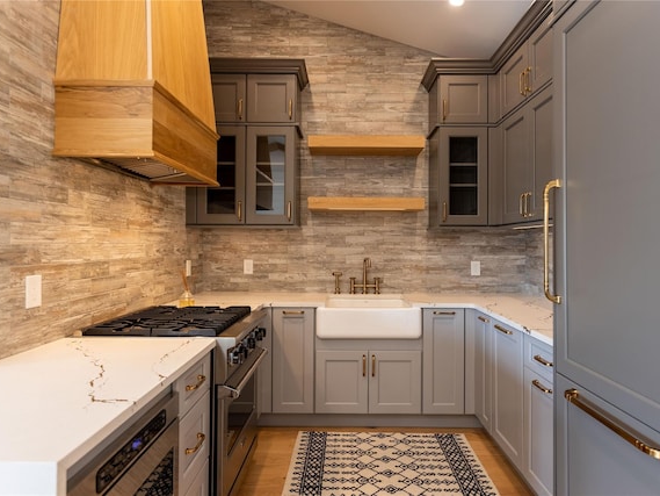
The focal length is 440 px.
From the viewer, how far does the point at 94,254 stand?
2.03 meters

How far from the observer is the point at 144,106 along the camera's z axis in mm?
1724

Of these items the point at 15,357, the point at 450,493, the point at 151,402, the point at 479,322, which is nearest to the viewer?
the point at 151,402

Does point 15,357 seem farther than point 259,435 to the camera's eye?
No

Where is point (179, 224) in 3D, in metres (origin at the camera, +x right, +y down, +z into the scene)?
(-1.04, -0.16, 3.08)

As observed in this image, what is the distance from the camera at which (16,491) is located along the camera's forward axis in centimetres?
78

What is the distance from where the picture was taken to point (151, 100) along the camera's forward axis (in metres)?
1.73

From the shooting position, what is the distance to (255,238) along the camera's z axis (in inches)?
139

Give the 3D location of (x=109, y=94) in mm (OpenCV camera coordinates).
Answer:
(-847, -590, 1719)

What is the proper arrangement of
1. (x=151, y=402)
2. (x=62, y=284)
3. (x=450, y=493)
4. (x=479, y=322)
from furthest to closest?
(x=479, y=322)
(x=450, y=493)
(x=62, y=284)
(x=151, y=402)

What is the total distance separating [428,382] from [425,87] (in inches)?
88.6

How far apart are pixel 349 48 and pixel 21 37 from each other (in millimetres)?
2469

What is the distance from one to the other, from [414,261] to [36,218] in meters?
2.57

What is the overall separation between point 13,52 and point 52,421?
127 cm

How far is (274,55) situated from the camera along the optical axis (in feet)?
11.6

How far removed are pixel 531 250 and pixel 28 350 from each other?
3174mm

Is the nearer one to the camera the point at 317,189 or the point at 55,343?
the point at 55,343

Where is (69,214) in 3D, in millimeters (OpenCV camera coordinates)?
(-1071, -138, 1840)

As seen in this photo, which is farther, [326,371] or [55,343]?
[326,371]

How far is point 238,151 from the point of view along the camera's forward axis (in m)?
3.17

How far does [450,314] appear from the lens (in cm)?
292

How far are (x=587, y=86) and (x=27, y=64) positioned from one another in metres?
1.84

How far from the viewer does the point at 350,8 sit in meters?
3.20
